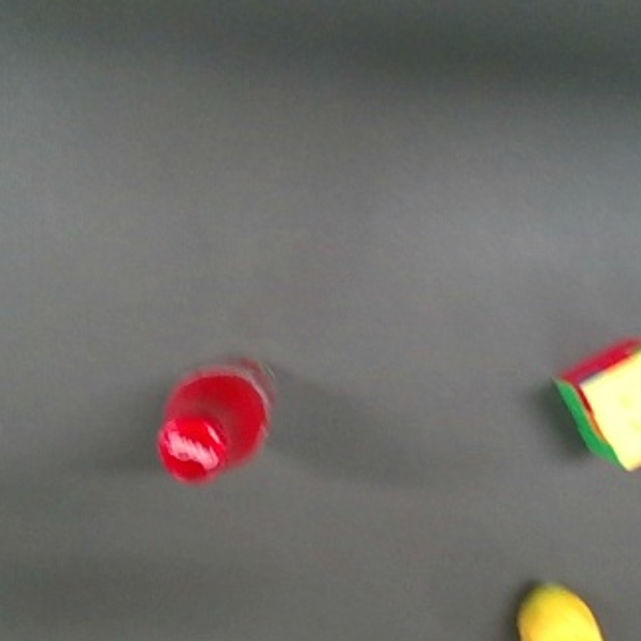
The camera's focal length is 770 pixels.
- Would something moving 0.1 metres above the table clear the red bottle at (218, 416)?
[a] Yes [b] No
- [b]
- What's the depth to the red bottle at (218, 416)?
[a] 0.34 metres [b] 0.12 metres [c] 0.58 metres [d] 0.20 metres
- [a]
